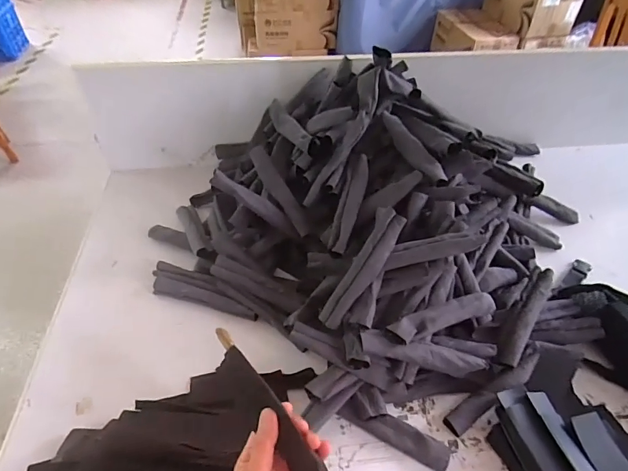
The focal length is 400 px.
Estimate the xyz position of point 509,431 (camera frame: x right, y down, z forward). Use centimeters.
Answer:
(25.1, 25.2, 52.1)

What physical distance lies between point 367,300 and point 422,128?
0.318 m

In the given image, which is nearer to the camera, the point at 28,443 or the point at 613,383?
the point at 28,443

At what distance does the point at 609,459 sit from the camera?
0.503 meters

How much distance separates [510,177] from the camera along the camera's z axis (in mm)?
751

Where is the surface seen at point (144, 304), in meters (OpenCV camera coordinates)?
(-0.296, 0.120, 0.707)

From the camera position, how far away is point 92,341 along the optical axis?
646 millimetres

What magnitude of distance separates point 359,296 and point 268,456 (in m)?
0.253

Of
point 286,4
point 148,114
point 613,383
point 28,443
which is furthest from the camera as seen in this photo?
point 286,4

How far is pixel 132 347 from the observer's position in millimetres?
643

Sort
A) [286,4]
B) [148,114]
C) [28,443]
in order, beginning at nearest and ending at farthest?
[28,443] < [148,114] < [286,4]

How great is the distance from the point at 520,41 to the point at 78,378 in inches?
104.04

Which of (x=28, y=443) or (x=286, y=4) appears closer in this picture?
(x=28, y=443)

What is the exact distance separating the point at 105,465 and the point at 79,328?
284mm

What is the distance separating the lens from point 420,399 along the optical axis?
0.583 meters

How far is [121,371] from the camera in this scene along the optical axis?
609mm

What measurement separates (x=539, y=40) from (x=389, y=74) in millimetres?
2021

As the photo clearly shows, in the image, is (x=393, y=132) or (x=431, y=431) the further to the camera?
(x=393, y=132)

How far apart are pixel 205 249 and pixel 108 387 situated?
10.03 inches

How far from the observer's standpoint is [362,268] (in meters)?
0.567

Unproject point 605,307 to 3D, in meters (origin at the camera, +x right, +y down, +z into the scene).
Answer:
(0.483, 0.119, 0.672)

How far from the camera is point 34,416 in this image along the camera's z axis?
0.546 meters

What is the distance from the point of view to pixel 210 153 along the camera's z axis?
37.36 inches
